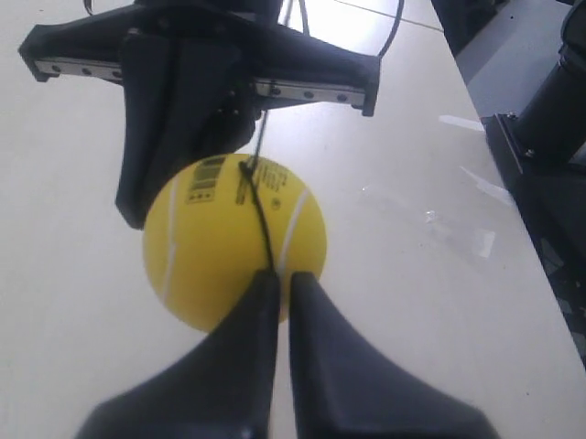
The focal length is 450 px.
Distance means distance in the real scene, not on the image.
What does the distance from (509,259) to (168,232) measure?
13.92 inches

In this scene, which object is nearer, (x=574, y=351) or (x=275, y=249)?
(x=275, y=249)

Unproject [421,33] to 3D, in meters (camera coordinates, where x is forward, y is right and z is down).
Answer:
(0.740, 0.213, -0.270)

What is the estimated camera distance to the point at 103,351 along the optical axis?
25.6cm

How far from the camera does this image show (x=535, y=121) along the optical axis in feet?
1.549

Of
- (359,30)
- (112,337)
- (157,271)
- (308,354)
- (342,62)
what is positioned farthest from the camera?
(359,30)

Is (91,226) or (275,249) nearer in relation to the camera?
(275,249)

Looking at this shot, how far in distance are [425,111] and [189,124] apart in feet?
1.467

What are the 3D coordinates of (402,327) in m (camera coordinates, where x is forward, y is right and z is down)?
(0.318, 0.078, 0.091)

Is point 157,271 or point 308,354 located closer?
point 308,354

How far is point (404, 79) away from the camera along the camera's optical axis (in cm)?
60.2

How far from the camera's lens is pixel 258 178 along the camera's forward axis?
0.446 ft

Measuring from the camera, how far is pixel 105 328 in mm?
266

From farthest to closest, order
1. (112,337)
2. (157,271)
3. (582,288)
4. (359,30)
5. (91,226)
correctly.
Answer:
(359,30) → (582,288) → (91,226) → (112,337) → (157,271)

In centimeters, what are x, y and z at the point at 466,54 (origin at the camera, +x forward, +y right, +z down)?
(130.0, 50.2, -41.4)

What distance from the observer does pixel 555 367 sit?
0.326 meters

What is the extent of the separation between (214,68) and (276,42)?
1.05 inches

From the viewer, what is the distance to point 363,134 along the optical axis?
483 millimetres

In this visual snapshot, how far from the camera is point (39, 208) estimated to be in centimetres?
31.5

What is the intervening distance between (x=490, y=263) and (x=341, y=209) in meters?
0.134

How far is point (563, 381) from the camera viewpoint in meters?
0.318

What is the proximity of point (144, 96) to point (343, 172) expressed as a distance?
0.939ft

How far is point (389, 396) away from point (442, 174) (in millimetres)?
431
